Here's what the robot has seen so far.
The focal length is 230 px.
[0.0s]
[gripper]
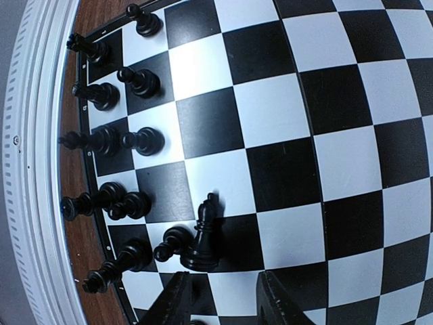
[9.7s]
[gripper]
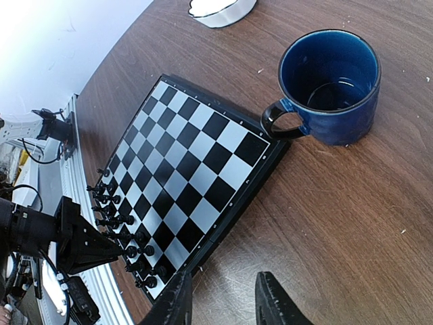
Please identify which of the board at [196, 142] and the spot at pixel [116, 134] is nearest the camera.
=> The board at [196, 142].
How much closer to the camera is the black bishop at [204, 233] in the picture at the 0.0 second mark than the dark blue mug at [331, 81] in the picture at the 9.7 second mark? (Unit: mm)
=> 119 mm.
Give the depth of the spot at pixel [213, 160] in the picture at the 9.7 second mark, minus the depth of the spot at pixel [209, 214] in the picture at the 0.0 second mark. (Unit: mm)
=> 172 mm.
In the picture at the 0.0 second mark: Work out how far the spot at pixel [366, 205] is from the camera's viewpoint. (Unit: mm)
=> 95 mm.
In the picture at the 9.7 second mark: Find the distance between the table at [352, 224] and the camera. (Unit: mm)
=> 194 mm.
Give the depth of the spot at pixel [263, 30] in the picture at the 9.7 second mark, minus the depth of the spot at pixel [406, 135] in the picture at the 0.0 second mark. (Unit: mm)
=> 234 mm.
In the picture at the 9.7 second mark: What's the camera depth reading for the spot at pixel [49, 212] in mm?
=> 588 mm.
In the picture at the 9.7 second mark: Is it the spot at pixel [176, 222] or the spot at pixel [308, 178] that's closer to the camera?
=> The spot at pixel [308, 178].
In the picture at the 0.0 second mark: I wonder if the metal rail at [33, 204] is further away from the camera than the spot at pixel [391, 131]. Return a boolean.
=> True
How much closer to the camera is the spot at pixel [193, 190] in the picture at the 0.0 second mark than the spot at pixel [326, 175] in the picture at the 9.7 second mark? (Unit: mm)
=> 105 mm.
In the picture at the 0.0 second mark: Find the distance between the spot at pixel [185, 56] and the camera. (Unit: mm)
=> 115 mm.
